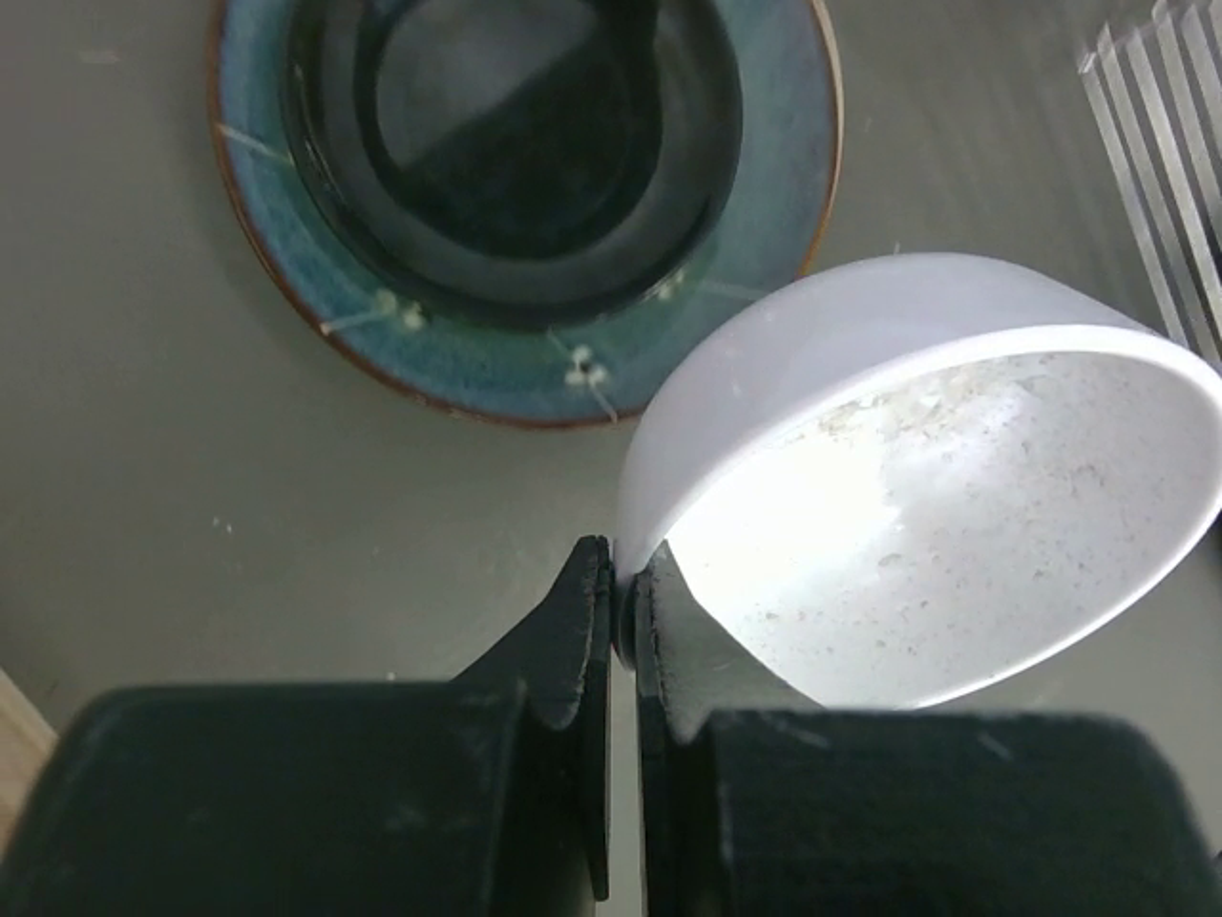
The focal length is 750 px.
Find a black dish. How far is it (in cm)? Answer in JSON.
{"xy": [524, 161], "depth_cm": 25.6}
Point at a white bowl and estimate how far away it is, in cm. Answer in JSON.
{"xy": [930, 463], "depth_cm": 17.3}
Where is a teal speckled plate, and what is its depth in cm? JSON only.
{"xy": [579, 373], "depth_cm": 26.8}
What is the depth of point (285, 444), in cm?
27.7
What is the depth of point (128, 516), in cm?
26.8
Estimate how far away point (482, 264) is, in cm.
25.0
